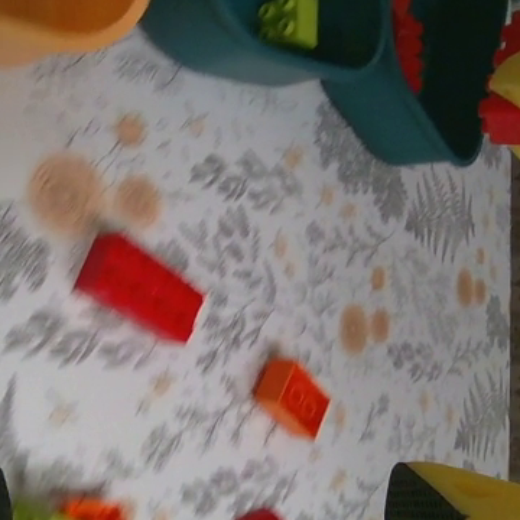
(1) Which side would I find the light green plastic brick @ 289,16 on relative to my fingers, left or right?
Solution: right
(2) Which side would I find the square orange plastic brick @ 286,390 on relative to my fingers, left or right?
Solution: right
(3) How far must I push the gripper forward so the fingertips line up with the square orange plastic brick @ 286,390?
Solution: 21.1 centimeters
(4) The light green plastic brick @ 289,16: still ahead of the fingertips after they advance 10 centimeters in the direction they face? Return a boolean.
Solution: true
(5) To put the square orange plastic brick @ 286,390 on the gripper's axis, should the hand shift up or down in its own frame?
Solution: down
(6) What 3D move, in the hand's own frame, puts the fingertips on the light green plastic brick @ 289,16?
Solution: 6.0 centimeters right; 7.0 centimeters up; 31.3 centimeters forward
